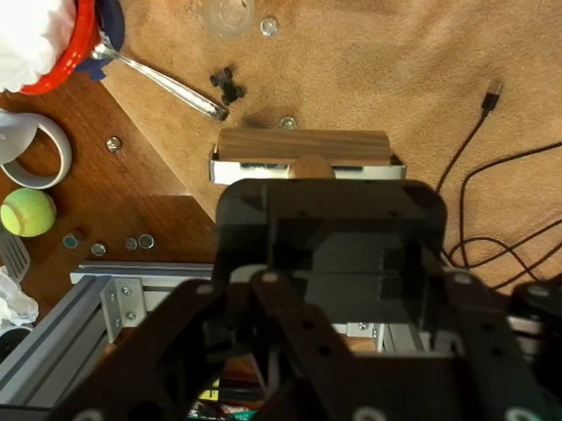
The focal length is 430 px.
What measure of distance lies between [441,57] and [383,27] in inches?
2.84

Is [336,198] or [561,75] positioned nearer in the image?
[336,198]

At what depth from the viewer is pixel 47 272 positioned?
23.94 inches

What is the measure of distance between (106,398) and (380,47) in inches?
18.64

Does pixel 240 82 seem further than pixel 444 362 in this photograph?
Yes

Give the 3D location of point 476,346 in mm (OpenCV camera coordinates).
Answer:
(41, 28, 92)

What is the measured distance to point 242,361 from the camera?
2.130 feet

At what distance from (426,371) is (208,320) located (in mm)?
52

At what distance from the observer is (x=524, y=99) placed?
492 mm

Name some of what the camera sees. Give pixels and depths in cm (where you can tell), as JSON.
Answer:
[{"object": "wooden roller", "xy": [304, 144]}, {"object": "towel", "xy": [444, 94], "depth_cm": 49.2}, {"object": "tennis ball", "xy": [28, 211], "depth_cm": 51.3}]

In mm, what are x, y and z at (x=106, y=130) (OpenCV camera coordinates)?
(-218, -101, 527)

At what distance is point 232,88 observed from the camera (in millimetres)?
491

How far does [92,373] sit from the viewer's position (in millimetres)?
85

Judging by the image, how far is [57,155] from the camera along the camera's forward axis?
0.540 m

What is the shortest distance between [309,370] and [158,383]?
0.030m

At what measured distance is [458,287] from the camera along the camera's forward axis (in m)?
0.123

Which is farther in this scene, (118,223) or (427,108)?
(118,223)

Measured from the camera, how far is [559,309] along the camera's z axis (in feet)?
0.372
